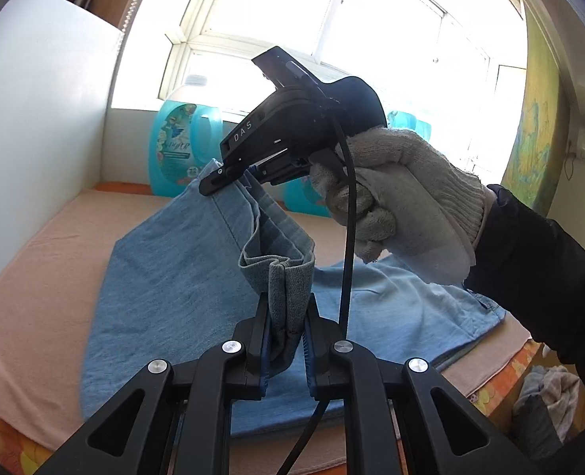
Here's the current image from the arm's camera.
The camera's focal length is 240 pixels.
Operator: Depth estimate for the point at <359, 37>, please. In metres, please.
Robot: 0.979 m, roughly.
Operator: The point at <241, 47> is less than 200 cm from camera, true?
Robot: yes
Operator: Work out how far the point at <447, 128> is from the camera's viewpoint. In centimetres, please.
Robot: I'd say 154.3 cm.
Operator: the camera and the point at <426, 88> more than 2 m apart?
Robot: no
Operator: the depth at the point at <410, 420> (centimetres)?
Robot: It's 4.8 cm away.
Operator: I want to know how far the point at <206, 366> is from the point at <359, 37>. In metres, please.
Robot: Around 1.534 m, point to point.
